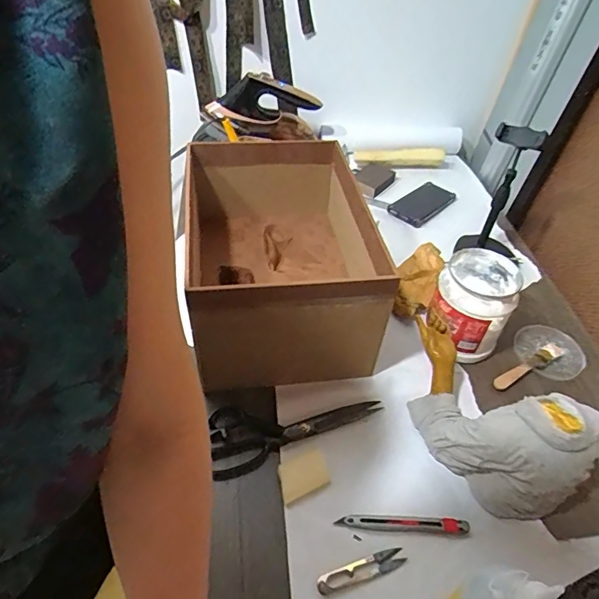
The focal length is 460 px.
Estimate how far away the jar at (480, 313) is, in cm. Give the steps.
Edges: (509, 259), (456, 360)
Physical span across the line of sight ≈ 16.7 cm
Span in the image = √((509 − 456)² + (360 − 259)²) = 114 px
Distance = focal length × physical span / span in the image = 460 × 16.7 / 114 = 67.4 cm
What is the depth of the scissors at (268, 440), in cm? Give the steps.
Edges: (208, 419), (382, 408)
Physical span across the line of sight ≈ 23.0 cm
Span in the image = √((382 − 208)² + (419 − 408)²) = 174 px
Distance = focal length × physical span / span in the image = 460 × 23.0 / 174 = 60.8 cm
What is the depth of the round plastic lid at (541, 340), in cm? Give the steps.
Edges: (517, 331), (580, 372)
Physical span across the line of sight ≈ 12.2 cm
Span in the image = √((580 − 517)² + (372 − 331)²) = 75 px
Distance = focal length × physical span / span in the image = 460 × 12.2 / 75 = 74.8 cm
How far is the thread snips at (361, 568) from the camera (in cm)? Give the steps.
Edges: (318, 591), (406, 557)
Physical span across the line of sight ≈ 10.4 cm
Span in the image = √((406 − 318)² + (591 − 557)²) = 94 px
Distance = focal length × physical span / span in the image = 460 × 10.4 / 94 = 50.9 cm
